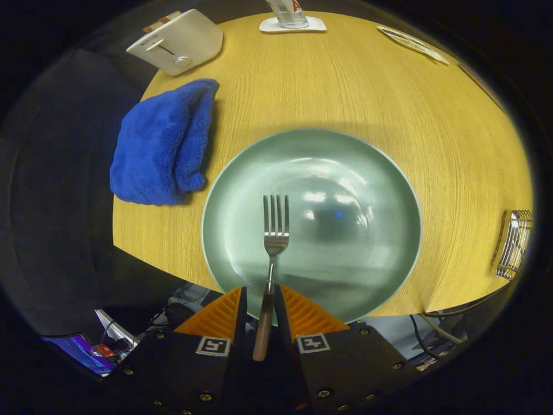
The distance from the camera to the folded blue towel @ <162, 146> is 15.1 centimetres.
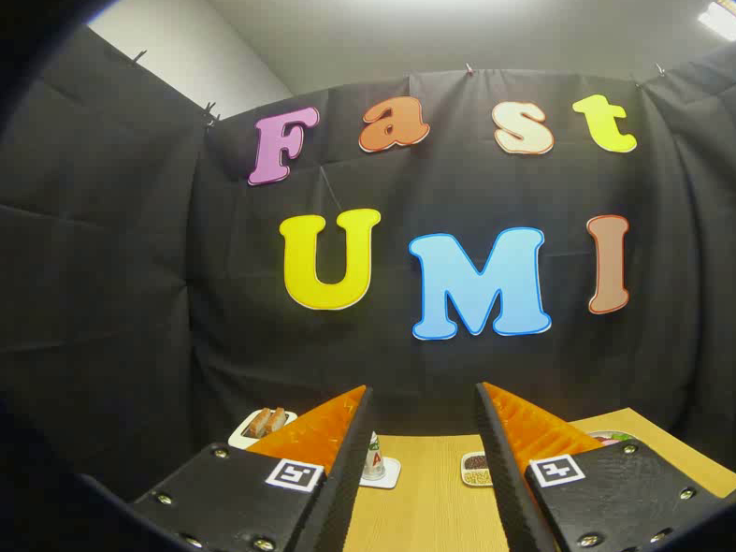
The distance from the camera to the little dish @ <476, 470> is 56.5 centimetres.
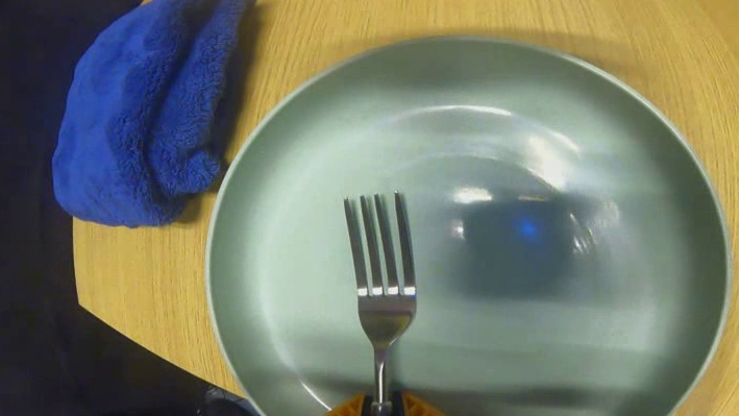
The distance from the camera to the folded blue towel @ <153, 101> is 12.7 centimetres.
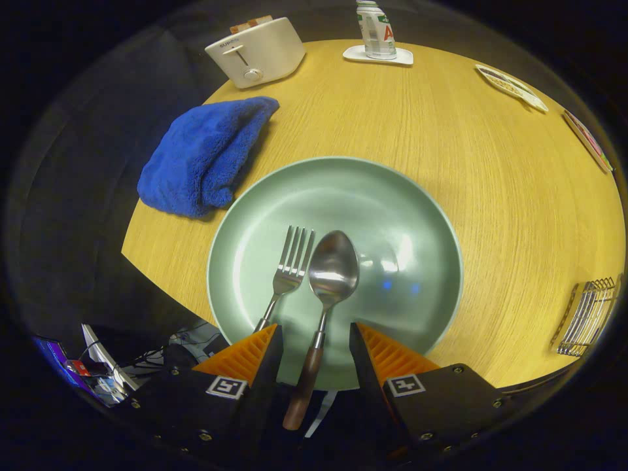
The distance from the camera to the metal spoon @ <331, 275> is 15.1 centimetres.
